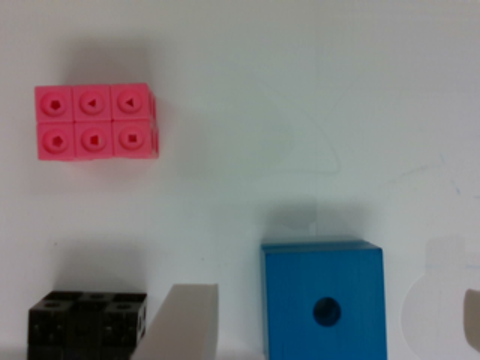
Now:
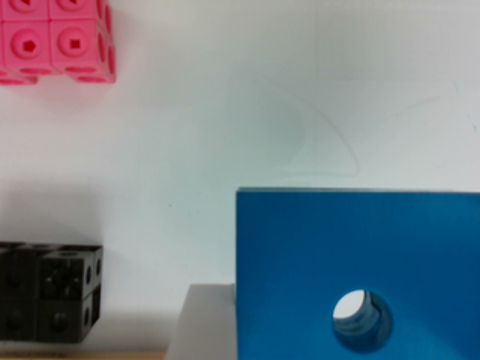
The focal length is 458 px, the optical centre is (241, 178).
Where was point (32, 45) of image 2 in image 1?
[97, 139]
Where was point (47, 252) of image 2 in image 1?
[105, 305]
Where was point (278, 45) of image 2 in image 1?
[294, 126]
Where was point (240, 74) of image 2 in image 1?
[262, 150]
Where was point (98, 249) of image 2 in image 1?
[144, 298]
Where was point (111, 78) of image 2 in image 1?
[156, 155]
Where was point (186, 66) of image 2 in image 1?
[217, 144]
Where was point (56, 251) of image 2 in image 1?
[112, 303]
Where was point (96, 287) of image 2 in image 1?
[143, 330]
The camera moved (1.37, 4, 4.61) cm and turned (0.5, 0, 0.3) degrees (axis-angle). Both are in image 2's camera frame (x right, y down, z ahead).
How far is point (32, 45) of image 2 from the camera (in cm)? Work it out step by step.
Same point in image 1: (97, 139)
Lens distortion: small
Corrected for the turn = (97, 139) rotated by (-0.5, 0, -0.3) degrees = (97, 144)
Shift in y = 144 - 45 = 99 px
Pixels from centre = 144 - 178 = -34 px
Depth = (focal length * move down - pixels from centre * move ahead) / shift = (458 * 4 - (-34) * 4.61) / 99 = (1832 - (-156.74)) / 99 = 1988.74 / 99 = 20.1 cm
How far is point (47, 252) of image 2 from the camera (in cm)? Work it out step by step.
Same point in image 1: (105, 305)
Lens distortion: small
Corrected for the turn = (105, 305) rotated by (-0.5, 0, -0.3) degrees = (105, 310)
Shift in x = 105 - 47 = 58 px
Pixels from centre = 105 - 241 = -136 px
Depth = (focal length * move right - pixels from centre * move ahead) / shift = (458 * 1.37 - (-136) * 4.61) / 58 = (627.46 - (-626.96)) / 58 = 1254.42 / 58 = 21.6 cm
